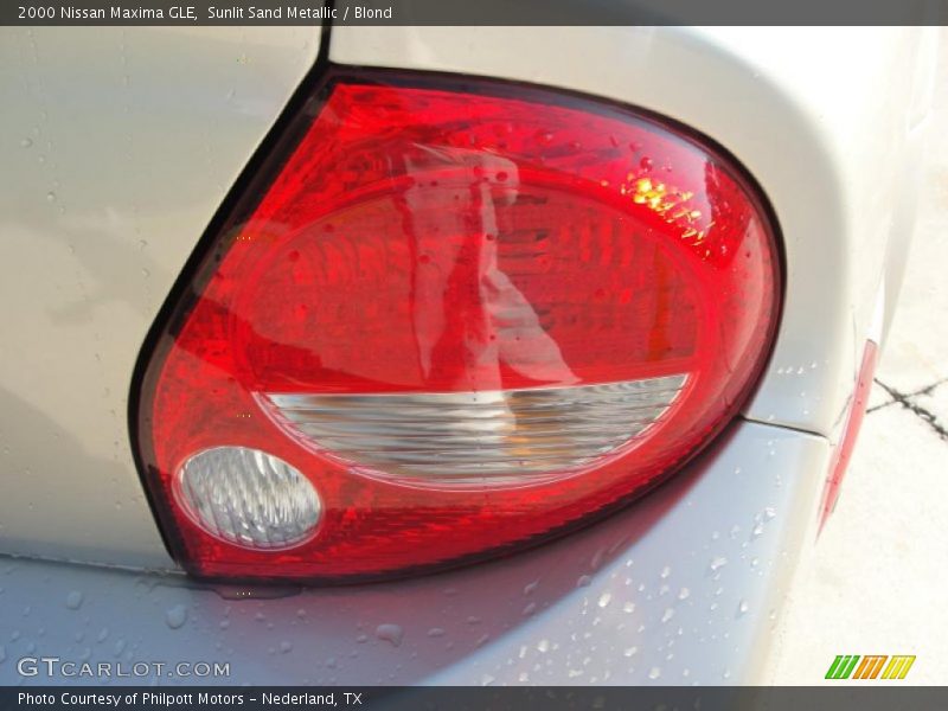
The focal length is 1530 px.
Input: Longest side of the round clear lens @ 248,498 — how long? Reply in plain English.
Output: The longest side of the round clear lens @ 248,498 is approximately 8.8 cm.
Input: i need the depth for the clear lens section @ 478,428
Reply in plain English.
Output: The depth of the clear lens section @ 478,428 is 87.6 cm.
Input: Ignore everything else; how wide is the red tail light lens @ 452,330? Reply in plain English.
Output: The estimated width of the red tail light lens @ 452,330 is 37.2 cm.
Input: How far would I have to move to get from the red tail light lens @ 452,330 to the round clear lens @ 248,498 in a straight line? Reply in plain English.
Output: Taking depth into account, the red tail light lens @ 452,330 and the round clear lens @ 248,498 are 17.2 cm apart.
